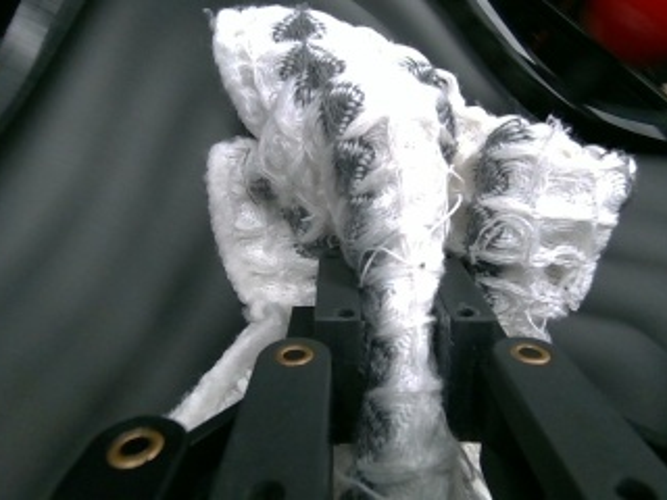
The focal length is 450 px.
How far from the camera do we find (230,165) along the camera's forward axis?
120mm

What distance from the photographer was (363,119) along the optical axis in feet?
0.277

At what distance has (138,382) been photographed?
0.796ft

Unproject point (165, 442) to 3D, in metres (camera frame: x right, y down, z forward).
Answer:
(-0.022, 0.025, 0.059)

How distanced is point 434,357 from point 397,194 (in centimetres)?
3.1

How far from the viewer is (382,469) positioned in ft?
0.259

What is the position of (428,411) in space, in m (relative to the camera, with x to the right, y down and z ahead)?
(0.017, 0.029, 0.080)

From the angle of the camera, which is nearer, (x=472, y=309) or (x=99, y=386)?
(x=472, y=309)

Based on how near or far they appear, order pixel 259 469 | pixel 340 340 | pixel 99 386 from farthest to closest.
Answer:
pixel 99 386
pixel 340 340
pixel 259 469

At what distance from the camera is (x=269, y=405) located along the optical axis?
2.41 inches

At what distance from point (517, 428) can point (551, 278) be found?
0.169 feet

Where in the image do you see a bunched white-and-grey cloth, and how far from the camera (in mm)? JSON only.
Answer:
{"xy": [397, 196], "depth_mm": 85}

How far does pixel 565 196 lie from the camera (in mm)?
95

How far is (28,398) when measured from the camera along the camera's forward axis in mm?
221

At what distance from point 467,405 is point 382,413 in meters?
0.015

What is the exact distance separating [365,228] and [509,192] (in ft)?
0.112

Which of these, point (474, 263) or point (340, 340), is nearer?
point (340, 340)

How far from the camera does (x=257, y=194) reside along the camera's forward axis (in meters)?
0.115
